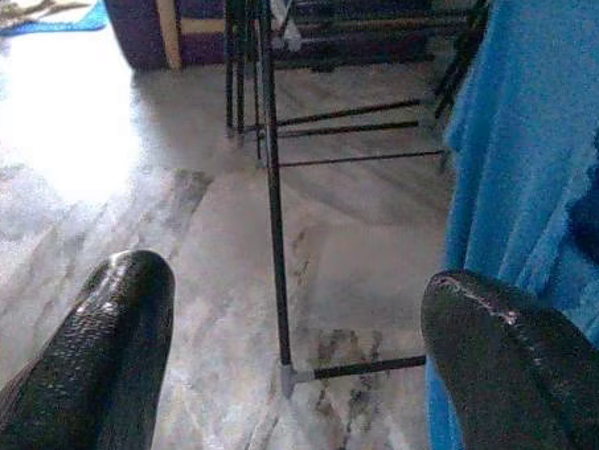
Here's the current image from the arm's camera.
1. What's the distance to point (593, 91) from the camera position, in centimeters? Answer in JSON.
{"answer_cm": 30.4}
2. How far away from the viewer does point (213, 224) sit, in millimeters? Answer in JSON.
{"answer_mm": 1191}
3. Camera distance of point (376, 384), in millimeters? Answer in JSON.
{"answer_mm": 900}
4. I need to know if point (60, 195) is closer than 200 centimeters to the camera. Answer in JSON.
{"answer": true}
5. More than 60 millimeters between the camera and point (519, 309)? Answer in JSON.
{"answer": true}
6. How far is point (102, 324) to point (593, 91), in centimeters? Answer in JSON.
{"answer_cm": 31.3}
